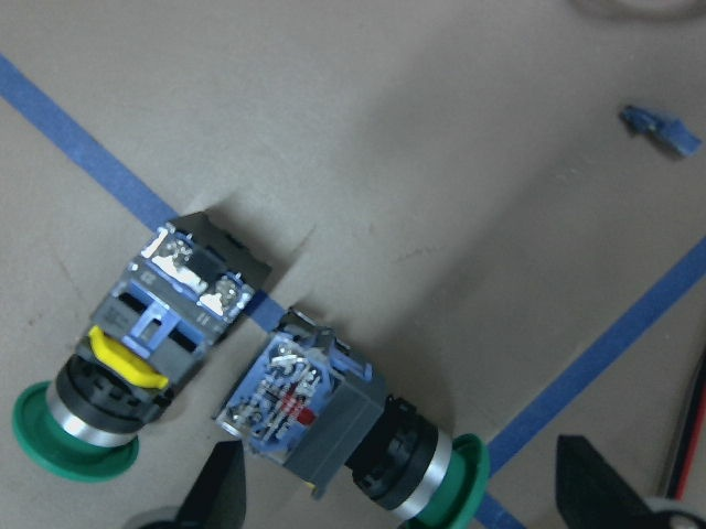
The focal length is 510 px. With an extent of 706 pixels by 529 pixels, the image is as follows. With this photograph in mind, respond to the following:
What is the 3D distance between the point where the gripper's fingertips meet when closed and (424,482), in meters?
0.016

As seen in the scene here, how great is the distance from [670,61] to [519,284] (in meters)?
0.083

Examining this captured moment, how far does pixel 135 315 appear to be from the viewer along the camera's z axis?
13.3cm

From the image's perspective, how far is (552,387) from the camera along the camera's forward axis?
176 mm

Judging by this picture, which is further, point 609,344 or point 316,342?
point 609,344

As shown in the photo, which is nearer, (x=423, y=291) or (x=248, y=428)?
(x=248, y=428)

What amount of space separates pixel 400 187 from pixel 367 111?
0.026 m

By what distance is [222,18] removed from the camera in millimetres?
154

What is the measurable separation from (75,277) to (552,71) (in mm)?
165

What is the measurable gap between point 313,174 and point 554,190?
0.077 m

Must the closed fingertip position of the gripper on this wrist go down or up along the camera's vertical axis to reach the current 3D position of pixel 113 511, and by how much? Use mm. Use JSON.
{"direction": "down", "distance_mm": 31}

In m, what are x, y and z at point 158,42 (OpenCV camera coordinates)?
(-0.060, -0.068, 0.155)

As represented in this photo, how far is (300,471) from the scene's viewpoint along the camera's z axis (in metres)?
0.148

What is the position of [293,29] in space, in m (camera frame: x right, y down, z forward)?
(-0.019, -0.072, 0.155)

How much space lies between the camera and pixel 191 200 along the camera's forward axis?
163mm

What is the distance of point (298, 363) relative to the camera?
0.474 feet

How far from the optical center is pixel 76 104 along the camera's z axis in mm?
157

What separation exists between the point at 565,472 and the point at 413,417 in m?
0.045

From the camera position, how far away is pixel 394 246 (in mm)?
167

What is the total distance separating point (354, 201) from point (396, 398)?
69 millimetres

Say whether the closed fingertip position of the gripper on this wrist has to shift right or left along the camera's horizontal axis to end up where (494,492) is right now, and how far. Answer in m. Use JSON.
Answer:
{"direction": "right", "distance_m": 0.037}

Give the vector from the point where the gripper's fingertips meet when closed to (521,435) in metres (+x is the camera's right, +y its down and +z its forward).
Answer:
(0.045, 0.002, 0.019)

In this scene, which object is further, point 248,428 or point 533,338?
point 533,338

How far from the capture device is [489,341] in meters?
0.173

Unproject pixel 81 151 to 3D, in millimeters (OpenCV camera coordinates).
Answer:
(-86, -36, 160)
